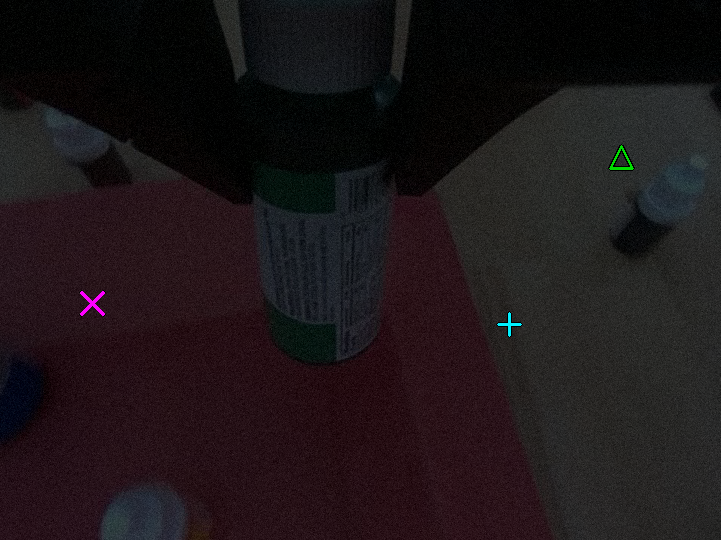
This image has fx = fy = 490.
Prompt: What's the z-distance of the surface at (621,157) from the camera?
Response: 24.1 centimeters

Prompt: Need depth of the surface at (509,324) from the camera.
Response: 19.0 centimeters

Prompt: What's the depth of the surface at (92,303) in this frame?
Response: 18.3 centimeters

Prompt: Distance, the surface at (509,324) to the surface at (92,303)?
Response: 15.9 centimeters

